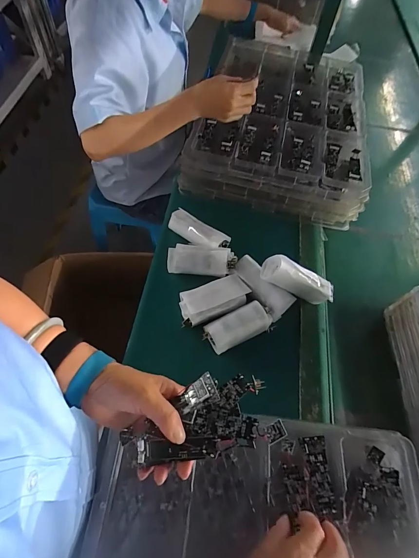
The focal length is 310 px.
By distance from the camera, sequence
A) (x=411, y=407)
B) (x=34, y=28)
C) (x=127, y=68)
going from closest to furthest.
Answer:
(x=411, y=407) → (x=127, y=68) → (x=34, y=28)

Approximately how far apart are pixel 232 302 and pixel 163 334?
17.8 cm

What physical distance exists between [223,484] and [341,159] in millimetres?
673

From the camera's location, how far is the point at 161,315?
64.0 centimetres

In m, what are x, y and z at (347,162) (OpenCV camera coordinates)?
(0.312, -0.263, 0.696)

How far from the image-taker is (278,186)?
0.652m

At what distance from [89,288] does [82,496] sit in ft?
2.314

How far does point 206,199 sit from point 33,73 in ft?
7.034

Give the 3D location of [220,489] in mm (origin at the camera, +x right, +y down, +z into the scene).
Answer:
(15, 267, 390)

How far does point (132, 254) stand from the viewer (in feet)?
3.568

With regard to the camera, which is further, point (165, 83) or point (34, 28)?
point (34, 28)

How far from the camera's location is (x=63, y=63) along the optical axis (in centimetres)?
214.7

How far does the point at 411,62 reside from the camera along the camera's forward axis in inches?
45.34

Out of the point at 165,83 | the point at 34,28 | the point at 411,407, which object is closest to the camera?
the point at 411,407

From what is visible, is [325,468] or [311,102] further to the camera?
[311,102]

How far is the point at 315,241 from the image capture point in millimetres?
676

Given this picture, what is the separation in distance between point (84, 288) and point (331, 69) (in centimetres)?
98.9

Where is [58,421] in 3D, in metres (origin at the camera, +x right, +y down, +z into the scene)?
(-0.124, 0.118, 0.254)

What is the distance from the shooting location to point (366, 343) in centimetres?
66.2

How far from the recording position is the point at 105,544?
0.357m

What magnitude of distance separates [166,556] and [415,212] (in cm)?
83.5

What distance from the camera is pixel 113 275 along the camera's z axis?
39.88 inches

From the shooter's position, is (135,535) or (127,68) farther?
(127,68)
